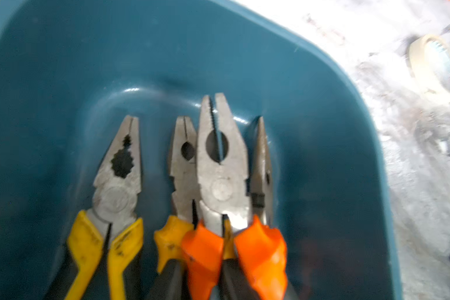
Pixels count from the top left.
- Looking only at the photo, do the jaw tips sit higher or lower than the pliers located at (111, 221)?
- Lower
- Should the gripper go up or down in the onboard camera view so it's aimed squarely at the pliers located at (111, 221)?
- Up
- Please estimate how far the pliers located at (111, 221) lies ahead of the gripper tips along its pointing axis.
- 0.9 centimeters
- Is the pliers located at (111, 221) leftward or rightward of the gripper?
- Left
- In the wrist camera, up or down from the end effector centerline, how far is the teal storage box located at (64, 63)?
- 8.5 centimeters up
